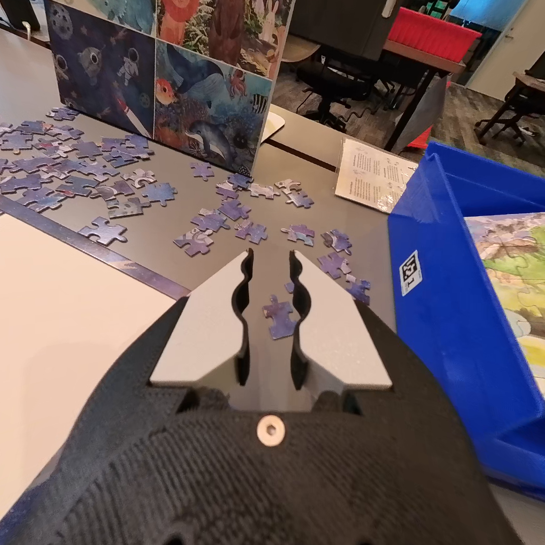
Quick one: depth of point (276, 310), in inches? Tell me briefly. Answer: The distance from the camera to point (276, 310) is 8.3 inches.
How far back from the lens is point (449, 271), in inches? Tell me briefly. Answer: The distance from the camera to point (449, 271) is 6.7 inches.
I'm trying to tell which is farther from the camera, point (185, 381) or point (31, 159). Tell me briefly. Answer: Of point (185, 381) and point (31, 159), the one farther from the camera is point (31, 159).
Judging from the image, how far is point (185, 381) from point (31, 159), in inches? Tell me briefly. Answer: Going straight from point (185, 381) to point (31, 159) covers 14.0 inches.
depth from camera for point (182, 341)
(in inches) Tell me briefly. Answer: Point (182, 341) appears at a camera distance of 2.9 inches.
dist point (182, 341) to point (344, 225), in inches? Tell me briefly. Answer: From point (182, 341) to point (344, 225) it is 10.9 inches.
